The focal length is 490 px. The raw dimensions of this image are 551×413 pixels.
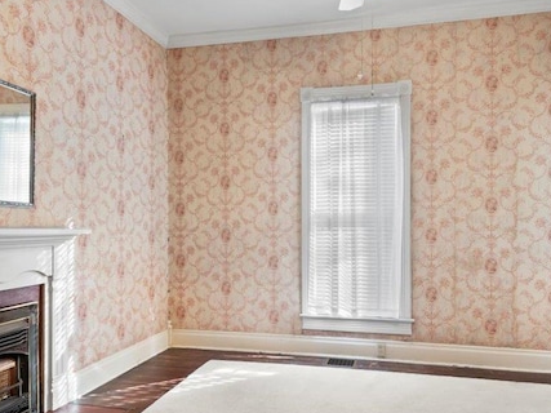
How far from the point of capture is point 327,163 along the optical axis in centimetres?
428

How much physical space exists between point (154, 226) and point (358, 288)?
1.90m

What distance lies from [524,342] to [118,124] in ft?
12.1

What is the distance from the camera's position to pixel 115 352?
12.5ft

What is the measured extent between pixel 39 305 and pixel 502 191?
350 centimetres

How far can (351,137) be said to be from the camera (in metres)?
4.22

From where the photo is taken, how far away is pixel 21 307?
289 centimetres

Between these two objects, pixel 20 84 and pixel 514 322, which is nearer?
pixel 20 84

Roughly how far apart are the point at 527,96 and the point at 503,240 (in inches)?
46.1

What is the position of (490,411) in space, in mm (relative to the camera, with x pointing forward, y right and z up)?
(2928, 1326, -1258)

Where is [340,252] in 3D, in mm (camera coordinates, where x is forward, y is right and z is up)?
(4229, 564, -401)

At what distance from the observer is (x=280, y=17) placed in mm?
4222

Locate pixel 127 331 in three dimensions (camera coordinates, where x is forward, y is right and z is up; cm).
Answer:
(399, -121, -102)

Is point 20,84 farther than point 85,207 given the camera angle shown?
No

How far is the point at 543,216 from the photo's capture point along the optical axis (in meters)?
3.84

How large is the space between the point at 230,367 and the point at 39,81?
2462 millimetres

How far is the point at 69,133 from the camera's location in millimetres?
3369

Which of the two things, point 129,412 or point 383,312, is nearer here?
point 129,412

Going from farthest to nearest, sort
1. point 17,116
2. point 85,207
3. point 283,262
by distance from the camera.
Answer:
point 283,262 > point 85,207 > point 17,116

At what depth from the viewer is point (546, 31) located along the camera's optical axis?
386 cm

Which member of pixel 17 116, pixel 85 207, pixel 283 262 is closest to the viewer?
pixel 17 116

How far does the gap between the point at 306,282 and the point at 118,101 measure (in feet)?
7.11

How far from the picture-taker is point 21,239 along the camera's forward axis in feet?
9.16
